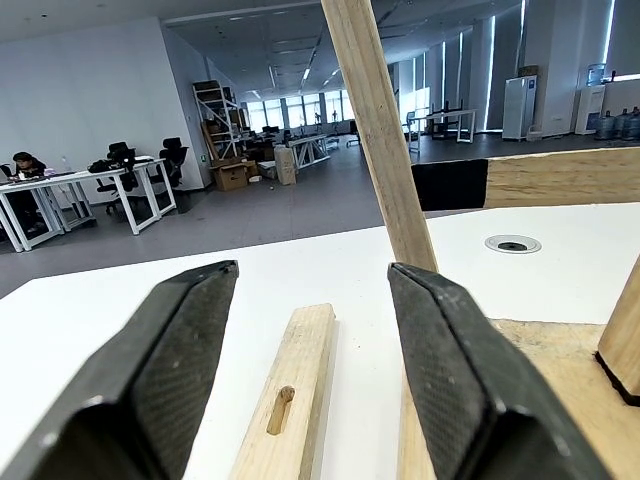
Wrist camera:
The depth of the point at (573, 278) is 12.0 in.
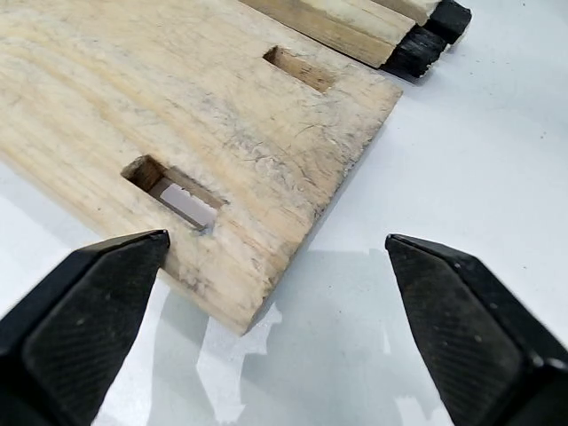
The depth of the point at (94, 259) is 3.0 in.
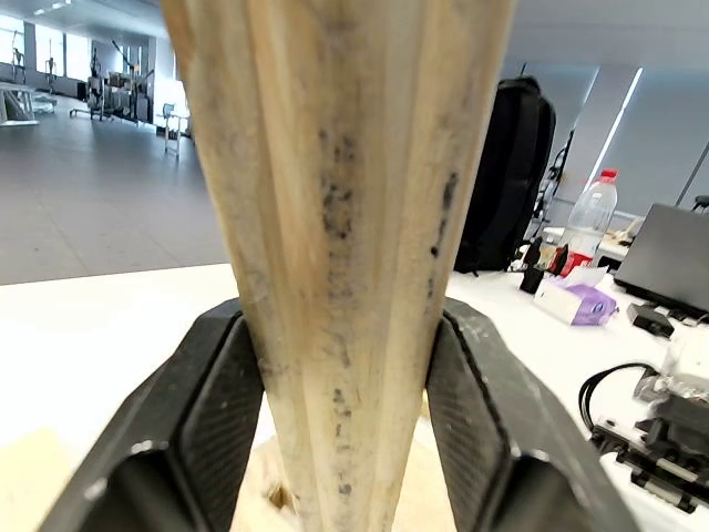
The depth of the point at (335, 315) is 2.5 in.
